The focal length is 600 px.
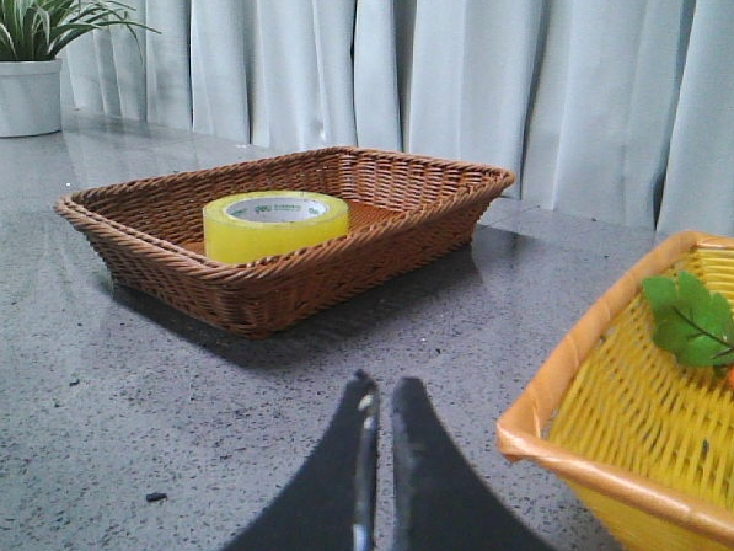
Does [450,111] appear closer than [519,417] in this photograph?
No

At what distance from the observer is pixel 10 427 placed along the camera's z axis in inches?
12.42

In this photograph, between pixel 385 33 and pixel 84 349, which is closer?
pixel 84 349

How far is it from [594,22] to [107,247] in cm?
48.9

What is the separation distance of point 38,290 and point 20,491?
24.2cm

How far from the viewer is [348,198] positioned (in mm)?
677

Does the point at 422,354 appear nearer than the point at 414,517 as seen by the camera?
No

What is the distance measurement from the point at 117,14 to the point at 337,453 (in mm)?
1308

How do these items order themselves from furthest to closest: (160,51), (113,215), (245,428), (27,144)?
(160,51) > (27,144) > (113,215) > (245,428)

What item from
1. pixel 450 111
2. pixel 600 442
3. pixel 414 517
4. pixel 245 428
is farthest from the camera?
pixel 450 111

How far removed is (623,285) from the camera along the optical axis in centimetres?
31.8

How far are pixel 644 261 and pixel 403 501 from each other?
1.051ft

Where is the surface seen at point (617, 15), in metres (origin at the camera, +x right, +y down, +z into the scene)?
(0.239, -0.248, 0.568)

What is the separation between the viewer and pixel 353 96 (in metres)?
0.861

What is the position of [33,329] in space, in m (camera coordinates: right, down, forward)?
(-0.225, 0.036, 0.416)

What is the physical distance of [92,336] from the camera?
0.406 m

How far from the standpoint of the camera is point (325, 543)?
0.066 meters

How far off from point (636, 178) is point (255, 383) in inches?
17.91

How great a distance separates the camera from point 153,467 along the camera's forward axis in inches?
11.25

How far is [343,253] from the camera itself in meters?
0.388

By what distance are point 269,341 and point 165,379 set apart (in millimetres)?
70

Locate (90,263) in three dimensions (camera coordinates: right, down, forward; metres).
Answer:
(-0.239, -0.010, 0.529)

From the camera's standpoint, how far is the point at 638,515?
0.185 m
